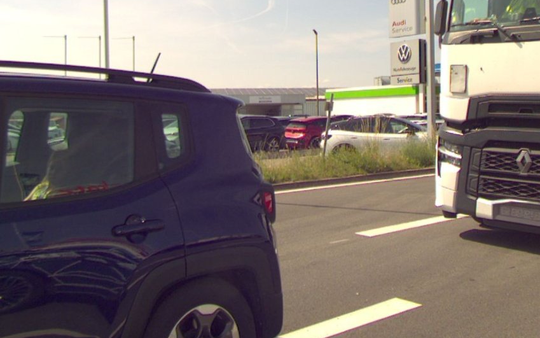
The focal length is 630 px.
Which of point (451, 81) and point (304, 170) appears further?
point (304, 170)

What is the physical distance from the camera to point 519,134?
6543 millimetres

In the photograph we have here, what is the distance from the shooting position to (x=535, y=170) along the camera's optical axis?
257 inches

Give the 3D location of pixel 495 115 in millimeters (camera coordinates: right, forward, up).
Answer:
(2466, 6923, 569)

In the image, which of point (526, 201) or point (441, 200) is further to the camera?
point (441, 200)

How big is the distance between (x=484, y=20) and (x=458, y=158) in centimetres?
153

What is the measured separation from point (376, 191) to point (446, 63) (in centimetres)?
410

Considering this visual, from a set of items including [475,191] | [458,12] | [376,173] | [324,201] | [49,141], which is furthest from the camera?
[376,173]

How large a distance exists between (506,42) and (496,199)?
5.30 ft

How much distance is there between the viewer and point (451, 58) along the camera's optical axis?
718 centimetres

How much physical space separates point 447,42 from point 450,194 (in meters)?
1.68

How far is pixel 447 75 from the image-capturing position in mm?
7247

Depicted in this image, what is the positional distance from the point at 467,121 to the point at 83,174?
15.7 ft

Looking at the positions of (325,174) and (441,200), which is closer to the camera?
(441,200)

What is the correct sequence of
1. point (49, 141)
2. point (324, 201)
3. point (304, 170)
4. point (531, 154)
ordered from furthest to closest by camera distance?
point (304, 170) → point (324, 201) → point (531, 154) → point (49, 141)

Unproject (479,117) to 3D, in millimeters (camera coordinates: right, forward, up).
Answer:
(2323, 7026, 557)

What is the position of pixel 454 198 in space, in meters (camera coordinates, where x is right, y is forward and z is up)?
(2.10, 7.30, -0.31)

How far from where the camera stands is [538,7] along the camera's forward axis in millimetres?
7250

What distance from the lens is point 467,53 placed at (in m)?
7.04

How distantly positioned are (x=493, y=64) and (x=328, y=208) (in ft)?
11.0

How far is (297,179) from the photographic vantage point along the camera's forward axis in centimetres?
1195

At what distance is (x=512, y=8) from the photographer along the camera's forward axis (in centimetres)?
788

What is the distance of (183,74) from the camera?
10.8 ft
